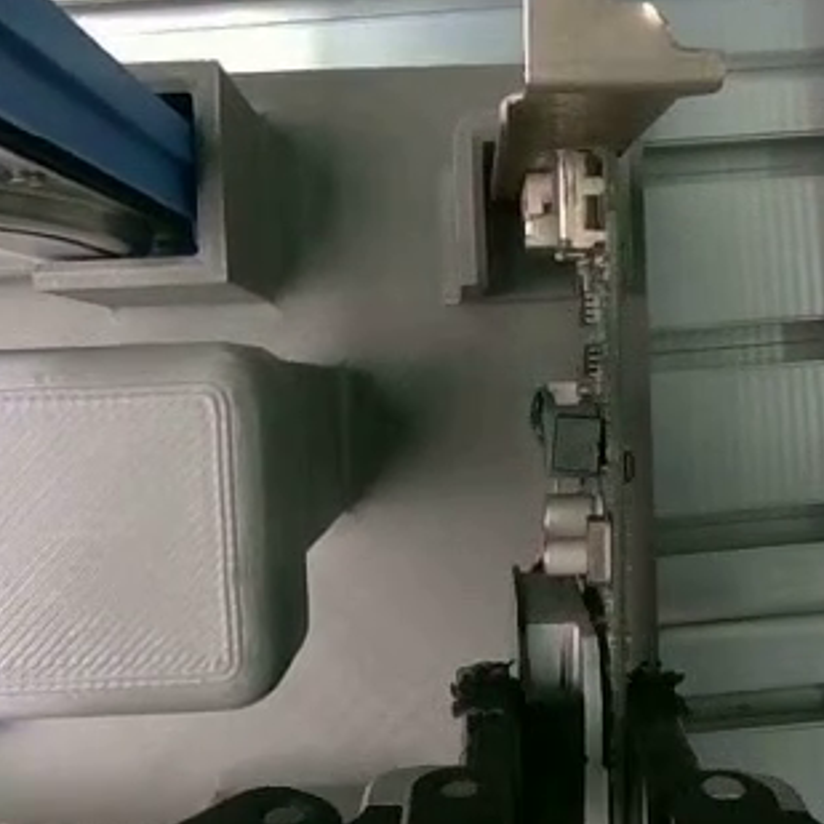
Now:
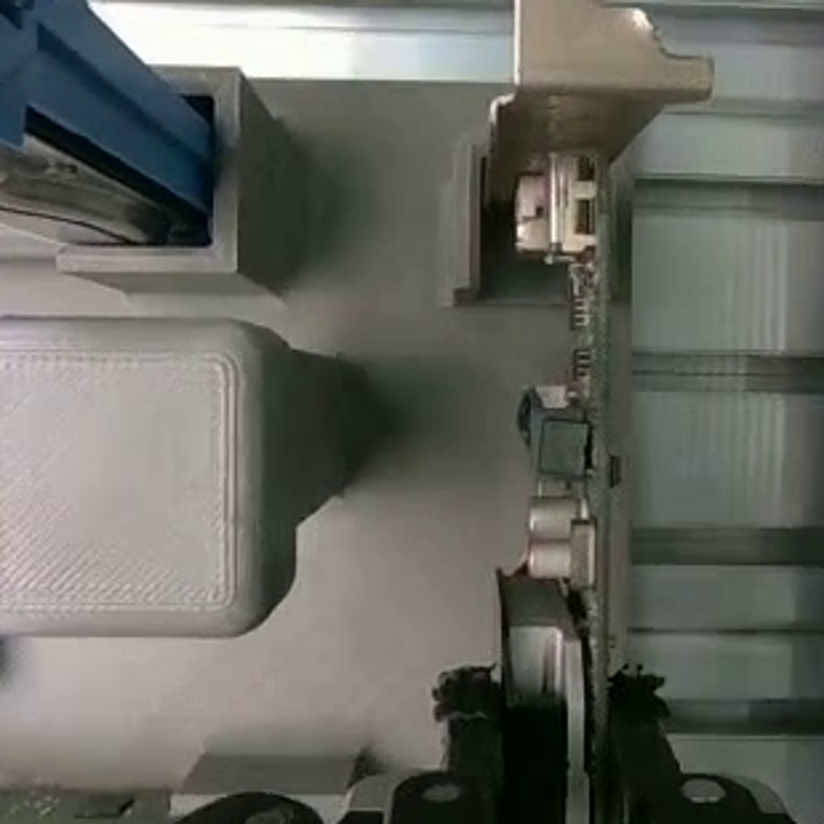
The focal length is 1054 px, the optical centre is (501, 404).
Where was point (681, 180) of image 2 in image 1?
[694, 144]
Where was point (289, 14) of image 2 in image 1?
[263, 2]
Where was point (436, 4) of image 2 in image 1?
out of view
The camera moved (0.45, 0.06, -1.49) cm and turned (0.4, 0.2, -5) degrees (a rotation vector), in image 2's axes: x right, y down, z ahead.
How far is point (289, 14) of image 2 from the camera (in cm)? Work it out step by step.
Same point in image 1: (263, 2)
Lens distortion: small
Corrected for the turn = (263, 2) rotated by (-0.4, -0.2, 5) degrees = (295, -9)
Disparity in y = -9 - 14 = -23 px
Pixels from centre = -9 - 404 = -413 px
Depth = (focal length * move down - pixels from centre * move ahead) / disparity = (1054 * 0.06 - (-413) * (-1.49)) / (-23) = (63.24 - 615.37) / (-23) = -552.13 / (-23) = 24.0 cm
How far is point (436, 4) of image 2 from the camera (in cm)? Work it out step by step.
Same point in image 1: out of view, so can't triangulate
Estimated depth: about 23.7 cm
